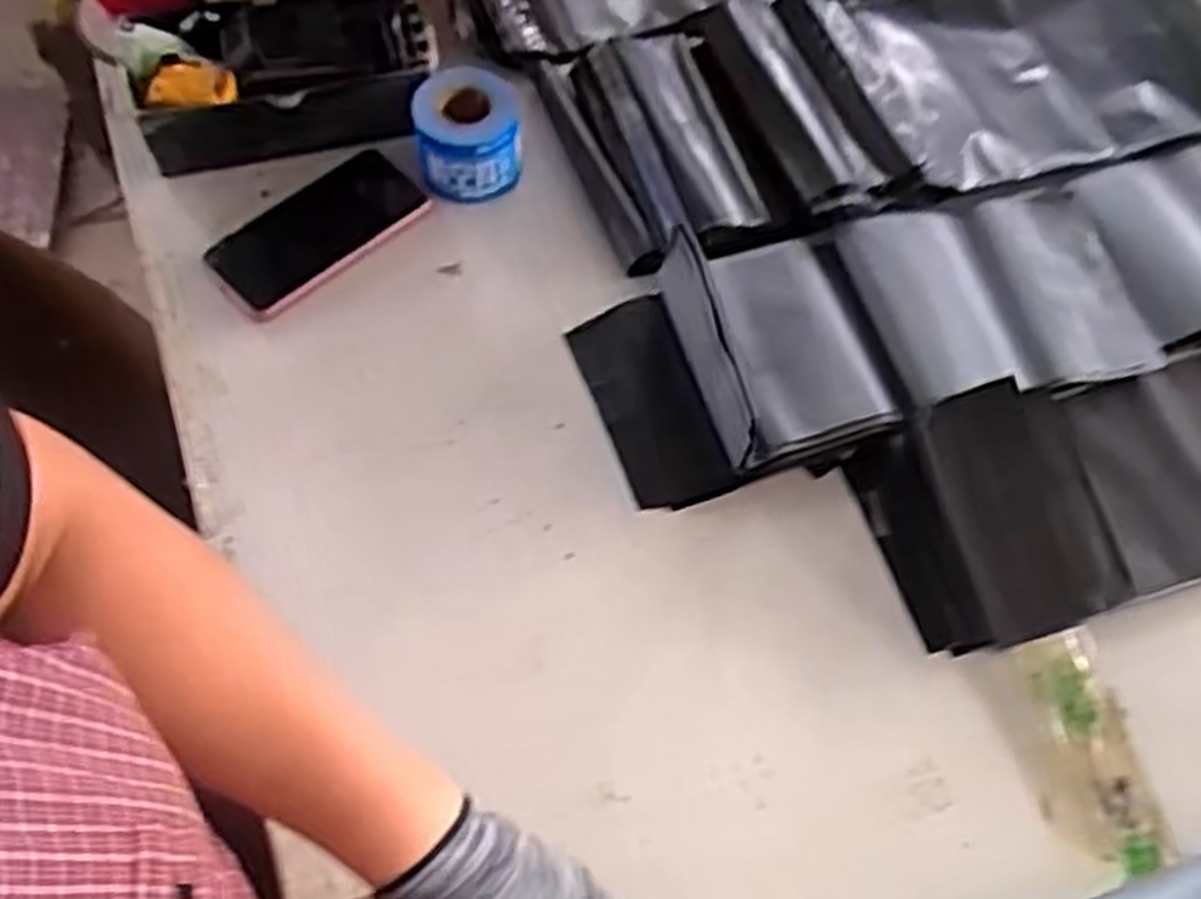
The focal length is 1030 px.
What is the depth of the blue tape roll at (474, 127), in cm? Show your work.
Opposite edges: (467, 66), (467, 205)
Real size ≈ 10.2 cm
Size in pixels = 205 - 66 = 139 px
Distance = focal length × real size / size in pixels = 1030 × 10.2 / 139 = 75.6 cm
